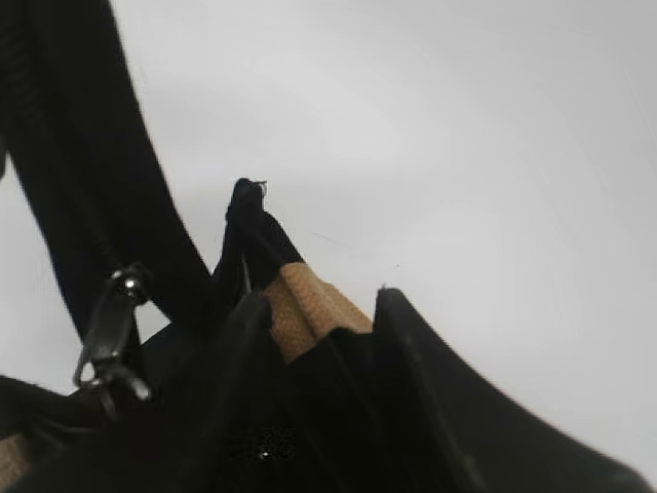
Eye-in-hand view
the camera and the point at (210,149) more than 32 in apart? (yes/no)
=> No
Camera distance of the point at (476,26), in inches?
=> 21.1 in
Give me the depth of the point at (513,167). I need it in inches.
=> 17.5 in
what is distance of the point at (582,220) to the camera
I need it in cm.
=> 42.9 cm
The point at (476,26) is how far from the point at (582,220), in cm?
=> 23.9 cm
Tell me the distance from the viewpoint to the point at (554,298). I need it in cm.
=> 38.2 cm
